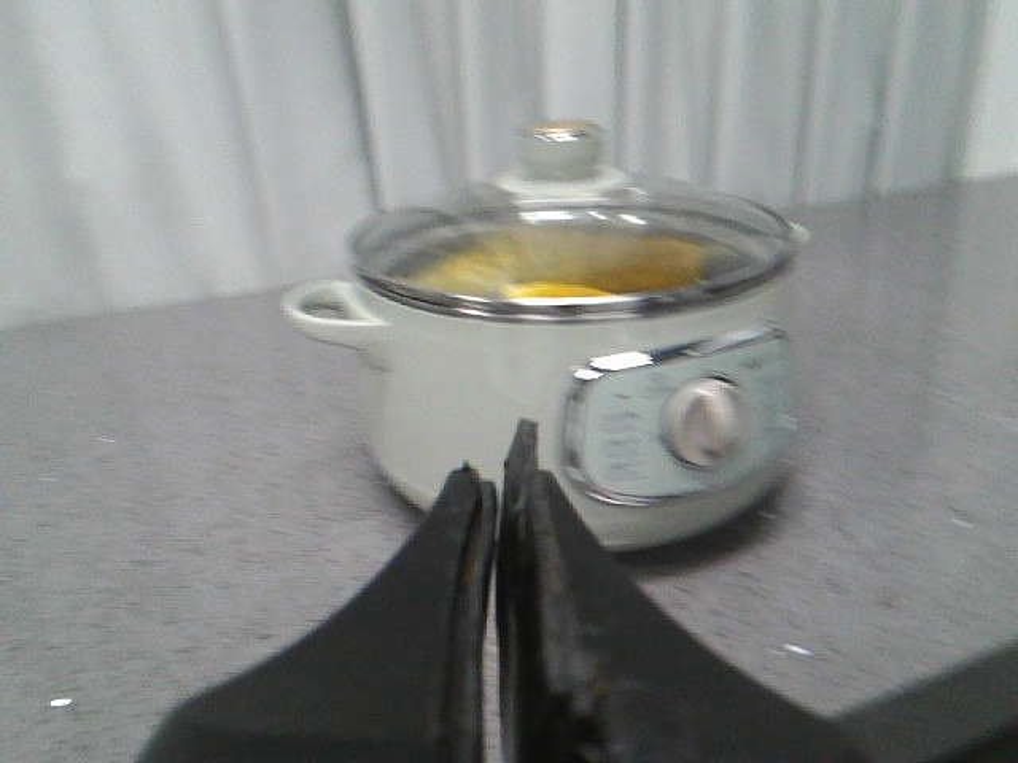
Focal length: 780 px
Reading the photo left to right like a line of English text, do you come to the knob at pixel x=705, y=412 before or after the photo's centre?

after

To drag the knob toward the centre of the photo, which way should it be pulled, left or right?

left

